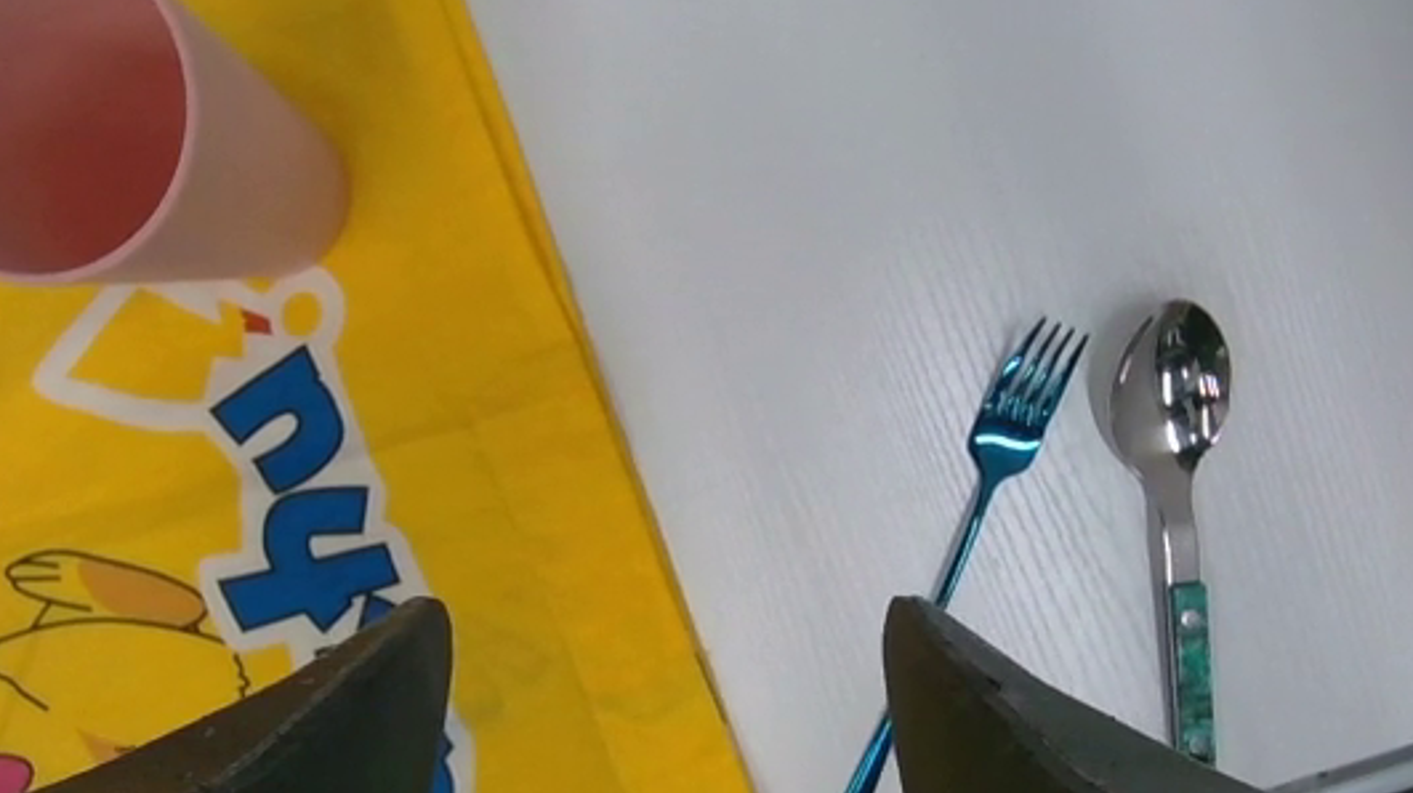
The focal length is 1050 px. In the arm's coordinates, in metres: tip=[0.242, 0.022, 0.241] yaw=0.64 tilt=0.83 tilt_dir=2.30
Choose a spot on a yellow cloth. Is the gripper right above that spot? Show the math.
Yellow cloth: at (46, 504)
Spot straight below the gripper: (730, 501)
Gap right in the image ≈ -0.259 m
Gap up in the image ≈ -0.005 m
Image right, in the arm's axes = (cos(yaw), sin(yaw)) = (cos(0.64), sin(0.64)) = (0.802, 0.597)
Image up, in the arm's axes = (-sin(yaw), cos(yaw)) = (-0.597, 0.802)
Move = gap right × image right + gap up × image up = -0.259 × (0.802, 0.597) + (-0.005) × (-0.597, 0.802) = (-0.205, -0.159) m
Target = tip + move = (0.242, 0.022) + (-0.205, -0.159) = (0.037, -0.137) m
Distance to move = √((-0.205)² + (-0.159)²) = 0.259 m
Lined up (within 0.02 m)? 0.259 ≥ 0.02, so no
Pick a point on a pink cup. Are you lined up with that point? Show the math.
Pink cup: at (65, 129)
Spot straight below the gripper: (730, 501)
Gap right in the image ≈ -0.198 m
Gap up in the image ≈ 0.114 m
Image right, in the arm's axes = (cos(yaw), sin(yaw)) = (cos(0.64), sin(0.64)) = (0.802, 0.597)
Image up, in the arm's axes = (-sin(yaw), cos(yaw)) = (-0.597, 0.802)
Move = gap right × image right + gap up × image up = -0.198 × (0.802, 0.597) + 0.114 × (-0.597, 0.802) = (-0.227, -0.027) m
Target = tip + move = (0.242, 0.022) + (-0.227, -0.027) = (0.015, -0.005) m
Distance to move = √((-0.227)² + (-0.027)²) = 0.229 m
Lined up (within 0.02 m)? 0.229 ≥ 0.02, so no
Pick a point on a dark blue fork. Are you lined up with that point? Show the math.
Dark blue fork: at (1023, 397)
Spot straight below the gripper: (730, 501)
Gap right in the image ≈ 0.103 m
Gap up in the image ≈ 0.038 m
Image right, in the arm's axes = (cos(yaw), sin(yaw)) = (cos(0.64), sin(0.64)) = (0.802, 0.597)
Image up, in the arm's axes = (-sin(yaw), cos(yaw)) = (-0.597, 0.802)
Move = gap right × image right + gap up × image up = 0.103 × (0.802, 0.597) + 0.038 × (-0.597, 0.802) = (0.060, 0.092) m
Target = tip + move = (0.242, 0.022) + (0.060, 0.092) = (0.302, 0.114) m
Distance to move = √(0.060² + 0.092²) = 0.110 m
Lined up (within 0.02 m)? 0.110 ≥ 0.02, so no
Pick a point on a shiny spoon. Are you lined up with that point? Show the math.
Shiny spoon: at (1172, 395)
Spot straight below the gripper: (730, 501)
Gap right in the image ≈ 0.146 m
Gap up in the image ≈ 0.039 m
Image right, in the arm's axes = (cos(yaw), sin(yaw)) = (cos(0.64), sin(0.64)) = (0.802, 0.597)
Image up, in the arm's axes = (-sin(yaw), cos(yaw)) = (-0.597, 0.802)
Move = gap right × image right + gap up × image up = 0.146 × (0.802, 0.597) + 0.039 × (-0.597, 0.802) = (0.094, 0.118) m
Target = tip + move = (0.242, 0.022) + (0.094, 0.118) = (0.336, 0.140) m
Distance to move = √(0.094² + 0.118²) = 0.151 m
Lined up (within 0.02 m)? 0.151 ≥ 0.02, so no
